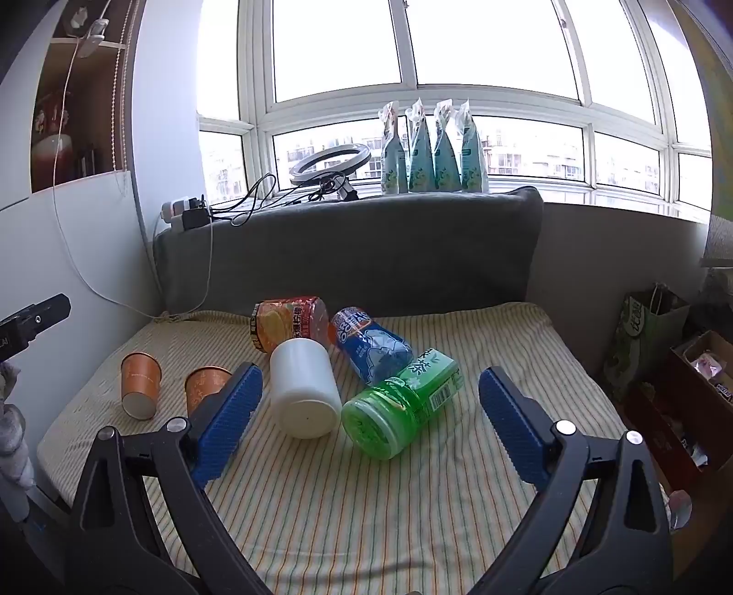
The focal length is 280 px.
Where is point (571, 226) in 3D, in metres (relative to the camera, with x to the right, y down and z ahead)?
(0.374, -0.116, 0.412)

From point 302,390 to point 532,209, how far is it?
441 millimetres

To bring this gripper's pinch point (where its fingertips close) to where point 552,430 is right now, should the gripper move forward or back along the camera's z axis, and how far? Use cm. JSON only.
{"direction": "back", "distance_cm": 6.8}

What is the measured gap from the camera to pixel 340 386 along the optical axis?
32.9 cm

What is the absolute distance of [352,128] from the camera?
110.2 cm

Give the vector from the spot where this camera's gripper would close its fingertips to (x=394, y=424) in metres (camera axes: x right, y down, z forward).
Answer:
(0.019, 0.069, 0.073)

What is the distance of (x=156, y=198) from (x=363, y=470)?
77.1cm

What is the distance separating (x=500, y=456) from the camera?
0.662 ft

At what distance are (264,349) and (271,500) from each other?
22.4cm

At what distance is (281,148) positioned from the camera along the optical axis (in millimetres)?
1161

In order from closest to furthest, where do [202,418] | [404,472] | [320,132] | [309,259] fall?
[202,418]
[404,472]
[309,259]
[320,132]

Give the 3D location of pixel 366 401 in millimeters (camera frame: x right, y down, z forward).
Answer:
(-1, 91, 217)

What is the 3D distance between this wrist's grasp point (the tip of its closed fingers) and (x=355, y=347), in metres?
0.188

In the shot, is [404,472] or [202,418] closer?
[202,418]

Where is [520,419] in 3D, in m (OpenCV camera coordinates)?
(0.046, 0.039, 0.070)

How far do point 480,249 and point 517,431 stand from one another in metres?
0.422

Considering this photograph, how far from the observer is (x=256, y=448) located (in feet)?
0.789

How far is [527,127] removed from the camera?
970mm

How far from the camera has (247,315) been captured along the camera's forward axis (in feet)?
1.763

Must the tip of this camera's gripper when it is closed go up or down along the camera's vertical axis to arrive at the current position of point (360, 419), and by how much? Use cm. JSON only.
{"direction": "down", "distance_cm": 7.0}

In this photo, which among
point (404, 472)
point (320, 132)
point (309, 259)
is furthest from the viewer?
point (320, 132)

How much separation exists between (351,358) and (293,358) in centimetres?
7.3

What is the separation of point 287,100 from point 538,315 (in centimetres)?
126.2

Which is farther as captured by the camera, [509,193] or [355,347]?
[509,193]

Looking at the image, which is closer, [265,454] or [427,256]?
[265,454]

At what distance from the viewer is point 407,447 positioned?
9.06 inches

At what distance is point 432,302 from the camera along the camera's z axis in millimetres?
495
